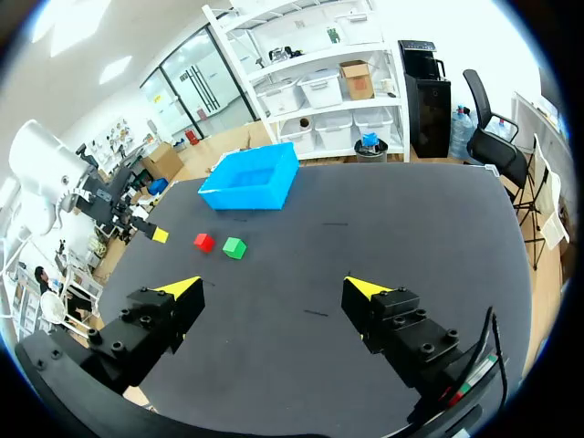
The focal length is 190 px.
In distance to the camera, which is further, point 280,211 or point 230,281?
point 280,211

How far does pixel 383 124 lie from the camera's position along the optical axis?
46.45 inches

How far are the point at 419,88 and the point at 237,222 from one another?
1492 millimetres

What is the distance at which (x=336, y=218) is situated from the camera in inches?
13.64

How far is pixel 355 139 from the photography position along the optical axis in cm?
139.6

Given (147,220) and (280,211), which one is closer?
(280,211)

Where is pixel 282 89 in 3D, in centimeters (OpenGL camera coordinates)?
(1.0, 90.0, -120.5)

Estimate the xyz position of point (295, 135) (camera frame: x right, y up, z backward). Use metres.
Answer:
(0.117, 0.648, -1.521)

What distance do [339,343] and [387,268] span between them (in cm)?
12.7

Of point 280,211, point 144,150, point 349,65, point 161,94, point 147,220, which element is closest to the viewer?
point 280,211

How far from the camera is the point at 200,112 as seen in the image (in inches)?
140.89

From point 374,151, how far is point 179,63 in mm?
4100

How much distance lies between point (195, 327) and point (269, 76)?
2018mm

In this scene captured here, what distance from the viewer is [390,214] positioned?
303 mm

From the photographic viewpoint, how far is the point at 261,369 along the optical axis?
8.22 inches

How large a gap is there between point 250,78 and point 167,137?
161.75 inches

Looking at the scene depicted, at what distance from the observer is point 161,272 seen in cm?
42.2

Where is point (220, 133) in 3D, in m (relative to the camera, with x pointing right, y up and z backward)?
(-1.261, 1.652, -3.642)

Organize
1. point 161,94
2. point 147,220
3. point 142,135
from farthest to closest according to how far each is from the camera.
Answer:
point 142,135, point 161,94, point 147,220

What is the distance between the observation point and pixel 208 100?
3.335 meters

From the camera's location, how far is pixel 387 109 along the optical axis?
1.235m

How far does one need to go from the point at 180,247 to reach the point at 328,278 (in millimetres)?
390

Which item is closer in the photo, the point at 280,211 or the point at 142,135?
the point at 280,211
